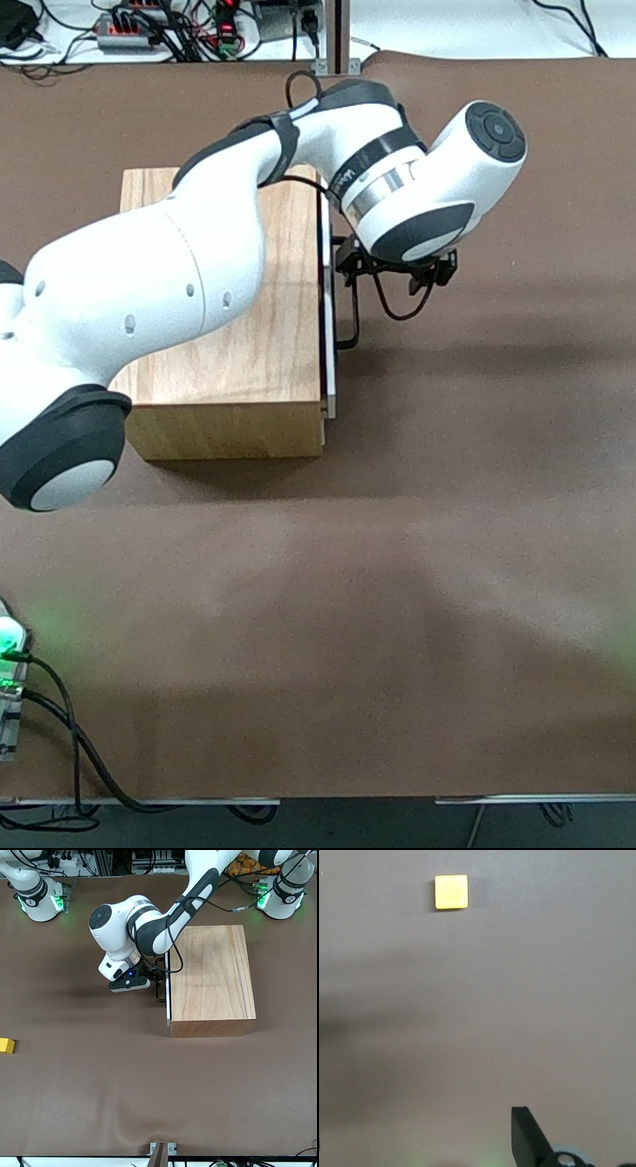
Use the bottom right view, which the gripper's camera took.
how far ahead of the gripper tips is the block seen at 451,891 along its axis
About 0.379 m
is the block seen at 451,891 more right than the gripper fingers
Yes
